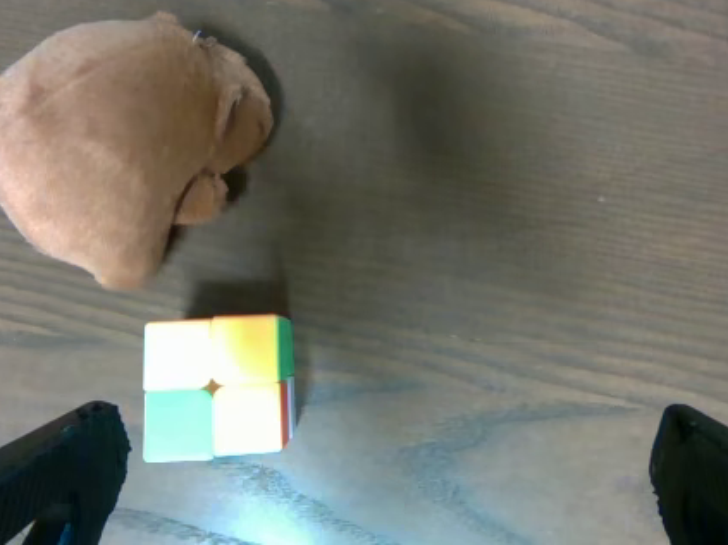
**What width must the gripper clear to close on the brown plush toy at (107, 131), in cm?**
around 9.8 cm

**How far is the brown plush toy at (107, 131) from where the picture was taken, in cm?**
around 18.6 cm

**depth from camera for the small coloured puzzle cube at (217, 361)
Measure in cm.**
around 20.3 cm

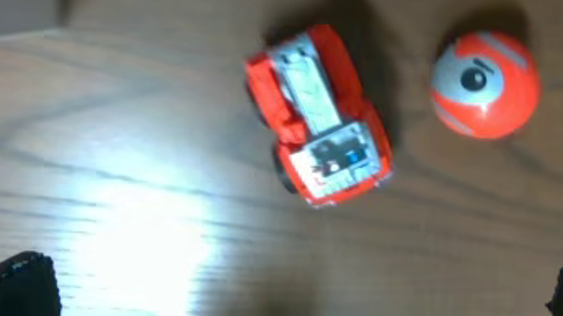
**What width must the gripper clear to close on the red-and-white rounded toy at (485, 93), in cm?**
around 5.5 cm

**How far is the red-and-white rounded toy at (485, 93) from where the picture was taken, in cm?**
around 26.8 cm

